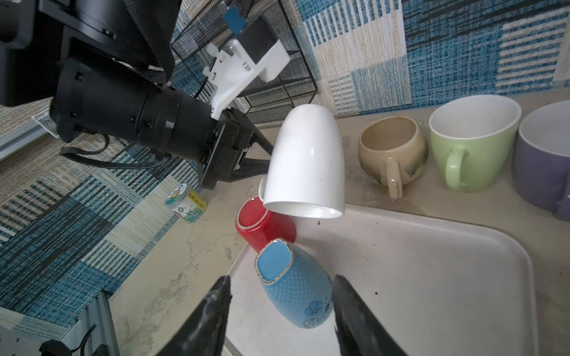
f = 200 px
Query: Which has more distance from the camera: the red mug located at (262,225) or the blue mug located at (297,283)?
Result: The red mug is the farther one.
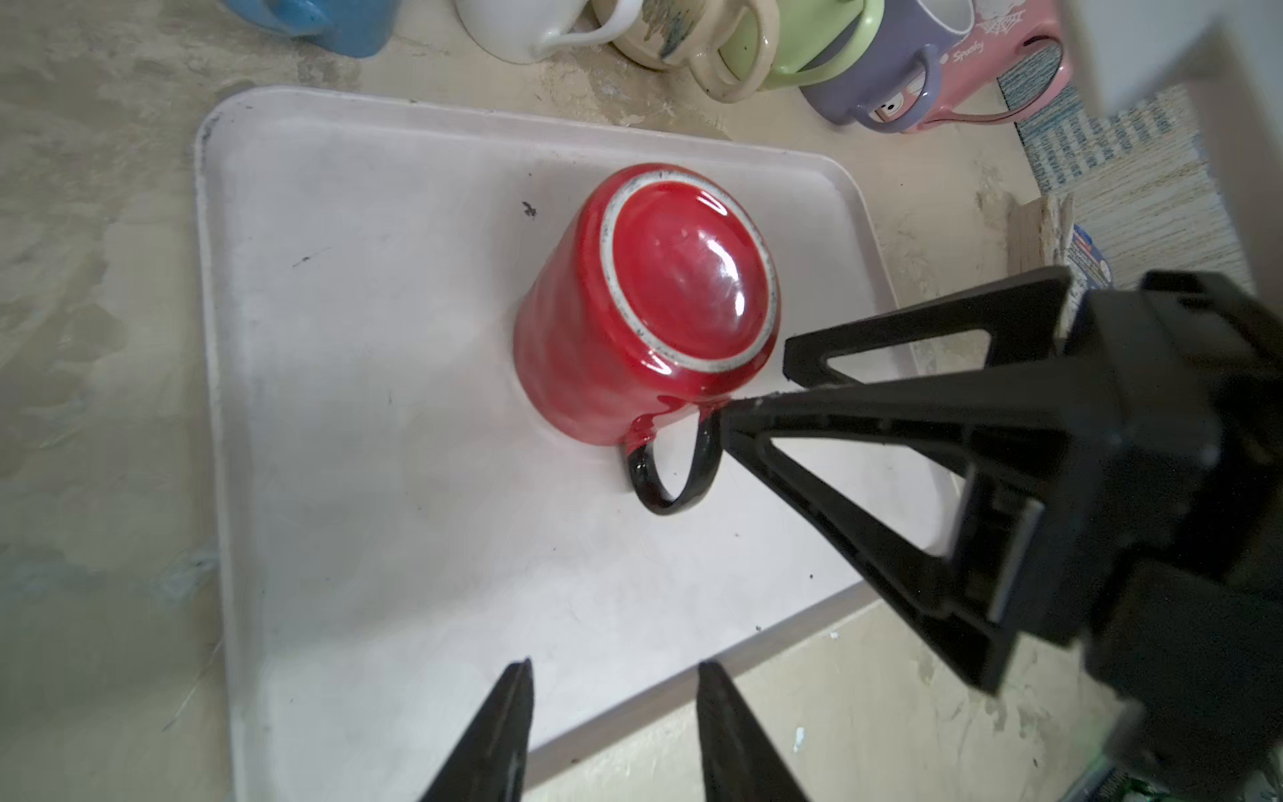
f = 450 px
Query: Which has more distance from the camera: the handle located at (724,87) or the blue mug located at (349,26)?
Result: The handle is the farther one.
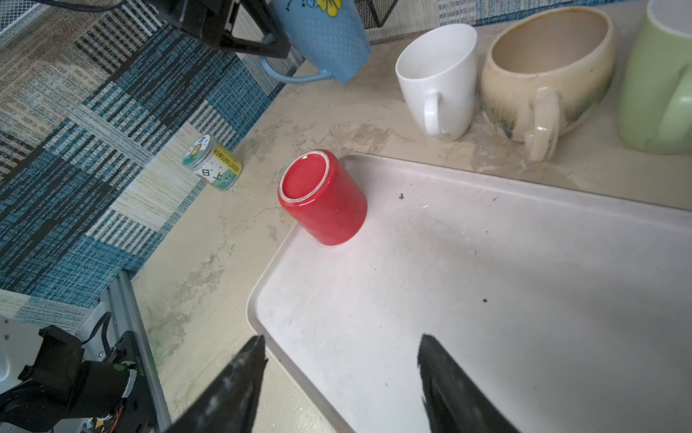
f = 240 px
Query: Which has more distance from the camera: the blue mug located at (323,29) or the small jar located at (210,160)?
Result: The small jar is the farther one.
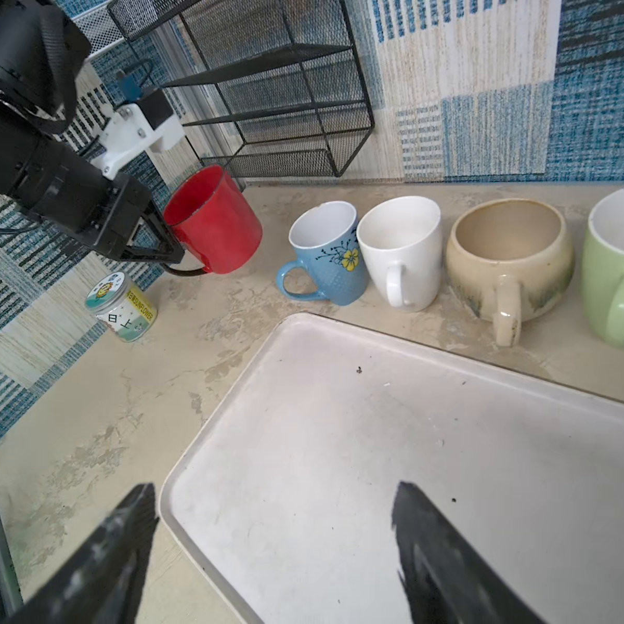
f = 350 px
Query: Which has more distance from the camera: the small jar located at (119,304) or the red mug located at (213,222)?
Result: The small jar is the farther one.
